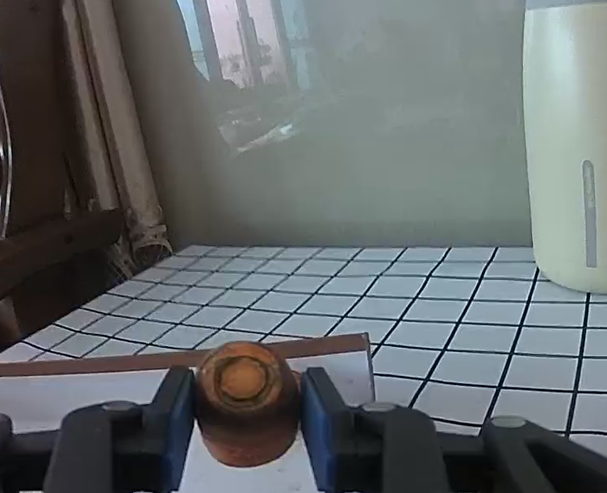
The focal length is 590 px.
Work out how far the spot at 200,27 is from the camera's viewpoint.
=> The camera is 67.7 centimeters from the spot at 200,27.
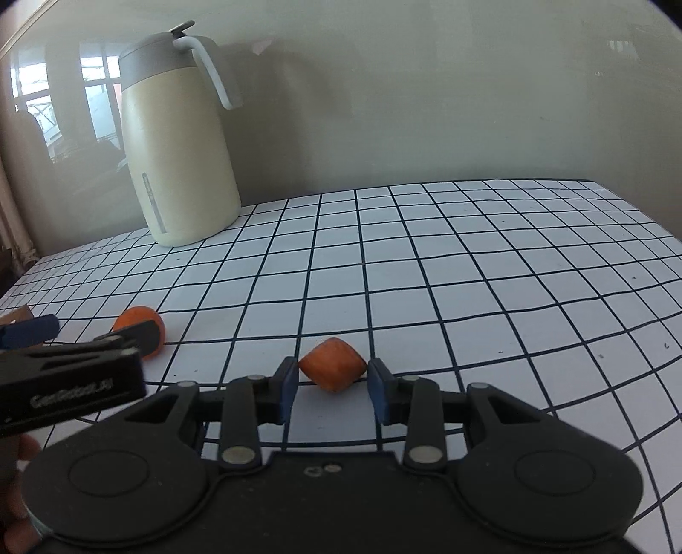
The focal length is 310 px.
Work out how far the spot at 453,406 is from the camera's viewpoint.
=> The camera is 8.5 centimeters from the spot at 453,406.
